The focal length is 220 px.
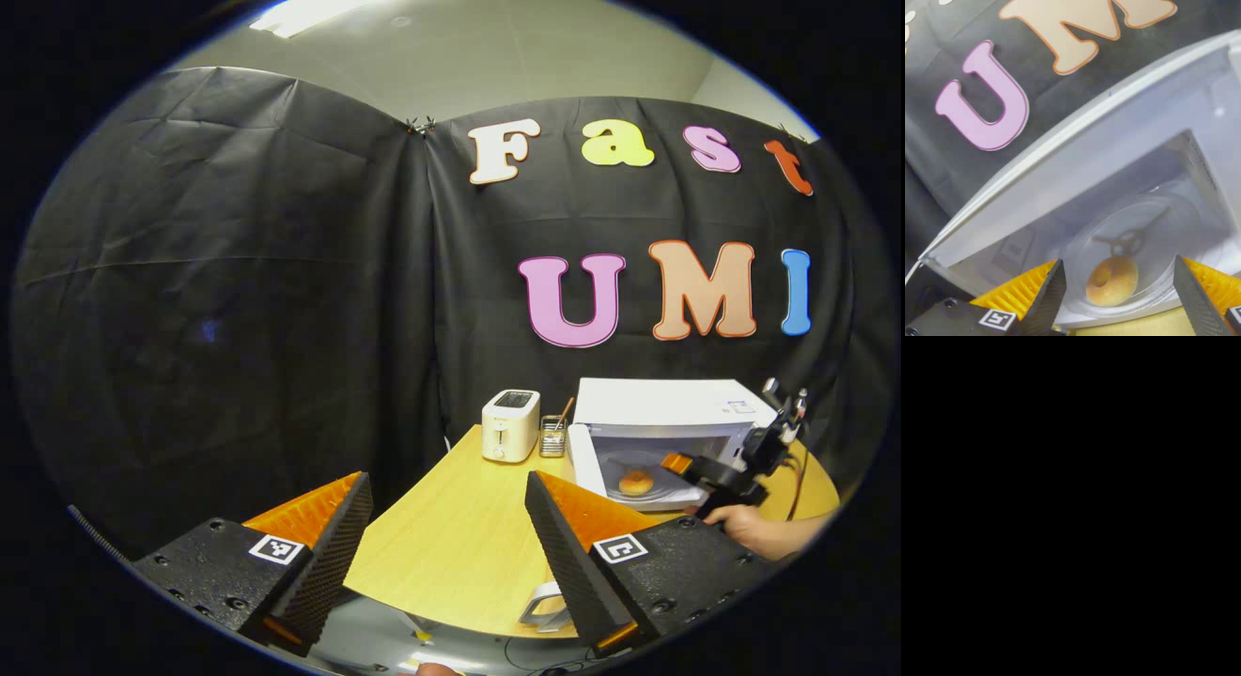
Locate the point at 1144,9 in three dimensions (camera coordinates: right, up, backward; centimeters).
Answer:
(15.2, 46.7, -38.8)

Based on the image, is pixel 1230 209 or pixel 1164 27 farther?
pixel 1164 27

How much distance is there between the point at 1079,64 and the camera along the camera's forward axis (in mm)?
479

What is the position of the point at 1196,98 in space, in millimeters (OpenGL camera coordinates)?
(61, 41, -91)

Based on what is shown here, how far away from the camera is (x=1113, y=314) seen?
0.675 feet

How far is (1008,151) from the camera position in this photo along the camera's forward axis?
23.48 inches

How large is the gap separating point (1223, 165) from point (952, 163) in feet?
2.367

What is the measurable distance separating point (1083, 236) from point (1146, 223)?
0.425 ft

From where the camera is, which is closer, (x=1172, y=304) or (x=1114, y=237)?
(x=1172, y=304)

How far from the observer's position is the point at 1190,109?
3.70 inches

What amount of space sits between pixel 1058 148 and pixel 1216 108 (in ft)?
0.286

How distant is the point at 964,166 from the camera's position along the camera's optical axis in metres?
0.634

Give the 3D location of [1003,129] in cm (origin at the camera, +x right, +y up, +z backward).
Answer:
(-19.5, 12.0, -56.9)

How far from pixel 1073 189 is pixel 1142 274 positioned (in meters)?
0.187

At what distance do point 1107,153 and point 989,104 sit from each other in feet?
1.765

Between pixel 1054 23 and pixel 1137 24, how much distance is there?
0.685 ft

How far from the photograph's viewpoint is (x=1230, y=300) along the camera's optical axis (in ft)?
0.208

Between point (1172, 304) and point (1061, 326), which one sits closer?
point (1172, 304)

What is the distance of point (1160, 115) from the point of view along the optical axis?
0.098m

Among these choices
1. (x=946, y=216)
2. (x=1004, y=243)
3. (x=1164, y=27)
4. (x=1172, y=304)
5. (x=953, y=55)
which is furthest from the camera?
(x=946, y=216)

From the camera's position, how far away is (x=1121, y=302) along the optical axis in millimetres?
208

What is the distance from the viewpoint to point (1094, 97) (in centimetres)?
51.2

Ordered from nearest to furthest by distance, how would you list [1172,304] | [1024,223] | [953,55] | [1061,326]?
[1024,223] → [1172,304] → [1061,326] → [953,55]
